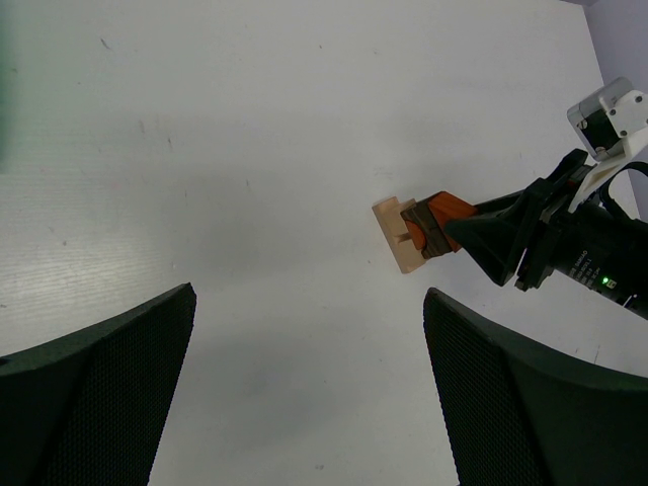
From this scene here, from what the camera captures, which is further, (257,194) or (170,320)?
(257,194)

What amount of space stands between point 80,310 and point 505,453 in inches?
14.00

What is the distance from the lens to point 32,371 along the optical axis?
2.75 inches

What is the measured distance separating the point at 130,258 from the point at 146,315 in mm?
280

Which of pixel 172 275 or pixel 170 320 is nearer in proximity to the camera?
pixel 170 320

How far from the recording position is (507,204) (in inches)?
14.01

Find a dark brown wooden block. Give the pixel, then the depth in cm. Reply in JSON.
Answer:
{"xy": [423, 228], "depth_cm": 42.0}

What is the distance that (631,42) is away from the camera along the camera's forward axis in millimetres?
737

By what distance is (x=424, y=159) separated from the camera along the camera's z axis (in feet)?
1.731

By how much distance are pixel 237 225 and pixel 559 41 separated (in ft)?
2.275

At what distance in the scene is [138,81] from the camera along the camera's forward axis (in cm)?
38.8

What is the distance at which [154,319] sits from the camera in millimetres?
115

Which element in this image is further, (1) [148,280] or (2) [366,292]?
(2) [366,292]

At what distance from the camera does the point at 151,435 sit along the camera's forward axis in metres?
0.113

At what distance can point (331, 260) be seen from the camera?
0.445 meters

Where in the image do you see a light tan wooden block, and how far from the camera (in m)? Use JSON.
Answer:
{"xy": [396, 234], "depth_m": 0.461}

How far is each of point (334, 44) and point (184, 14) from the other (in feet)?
0.590

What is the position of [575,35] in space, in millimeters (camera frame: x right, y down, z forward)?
(474, -392, 733)

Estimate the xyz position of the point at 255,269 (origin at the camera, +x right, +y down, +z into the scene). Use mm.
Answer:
(-69, 25, 408)
